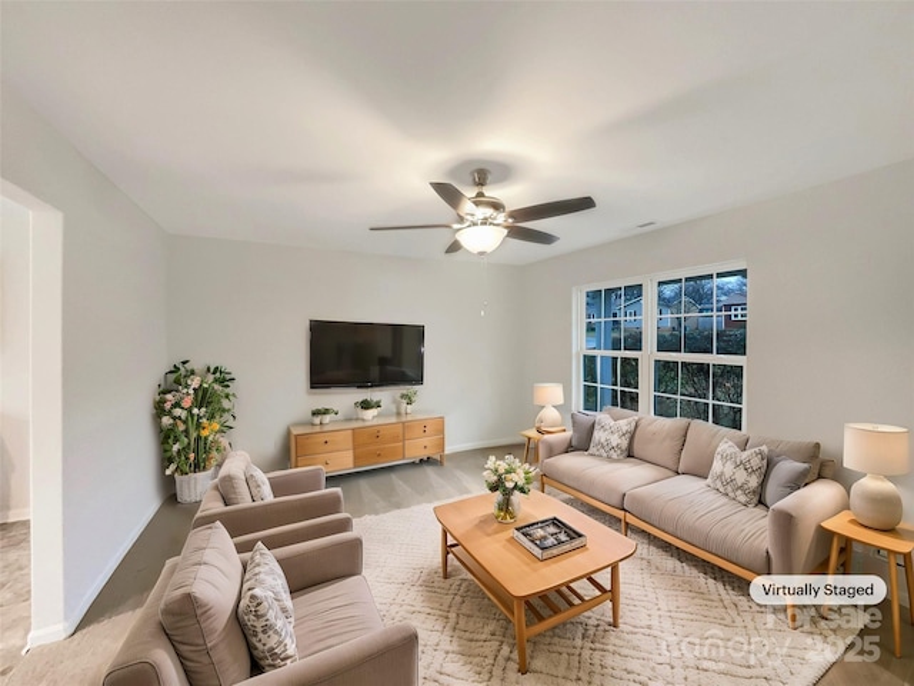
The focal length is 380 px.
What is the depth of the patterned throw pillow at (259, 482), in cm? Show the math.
Edges: (251, 463), (263, 501)
Physical size: about 23.9 cm
Size in pixels = sqrt((263 - 251)^2 + (501 - 463)^2) = 40 px
Depth = focal length * physical size / size in pixels = 380 * 23.9 / 40 = 227.1 cm
